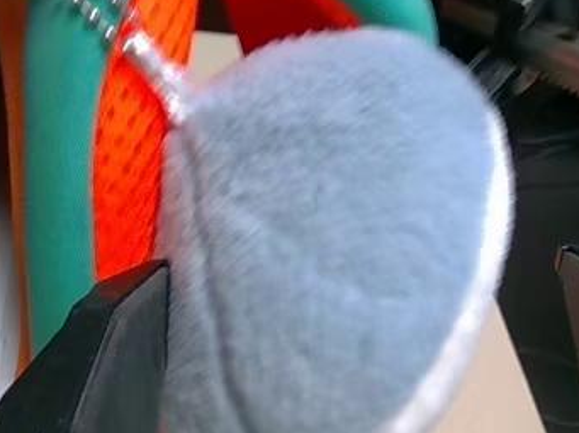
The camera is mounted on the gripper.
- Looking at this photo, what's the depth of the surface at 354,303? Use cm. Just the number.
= 11.5
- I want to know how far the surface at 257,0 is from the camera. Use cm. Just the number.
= 15.6
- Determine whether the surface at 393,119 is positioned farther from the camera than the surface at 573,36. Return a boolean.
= false
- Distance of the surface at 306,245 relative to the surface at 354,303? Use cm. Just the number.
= 1.4
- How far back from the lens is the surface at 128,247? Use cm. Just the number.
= 13.7
